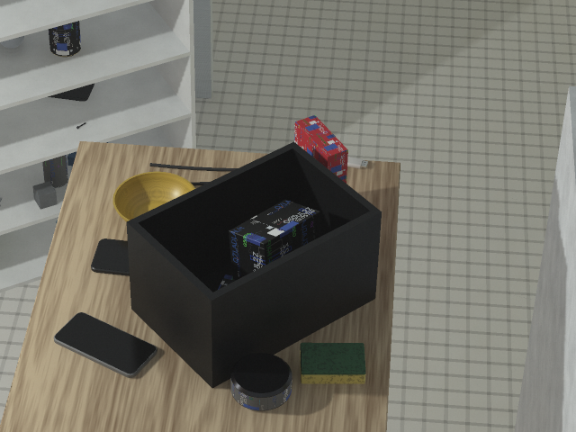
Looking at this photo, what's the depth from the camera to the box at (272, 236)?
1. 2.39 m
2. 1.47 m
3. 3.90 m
1
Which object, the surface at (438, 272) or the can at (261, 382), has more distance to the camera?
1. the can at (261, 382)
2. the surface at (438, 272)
2
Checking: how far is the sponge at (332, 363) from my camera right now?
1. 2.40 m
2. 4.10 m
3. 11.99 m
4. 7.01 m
1
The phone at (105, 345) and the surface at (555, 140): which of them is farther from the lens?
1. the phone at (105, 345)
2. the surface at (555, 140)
2
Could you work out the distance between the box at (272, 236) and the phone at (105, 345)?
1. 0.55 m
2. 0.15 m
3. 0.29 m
3
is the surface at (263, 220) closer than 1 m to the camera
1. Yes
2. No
2
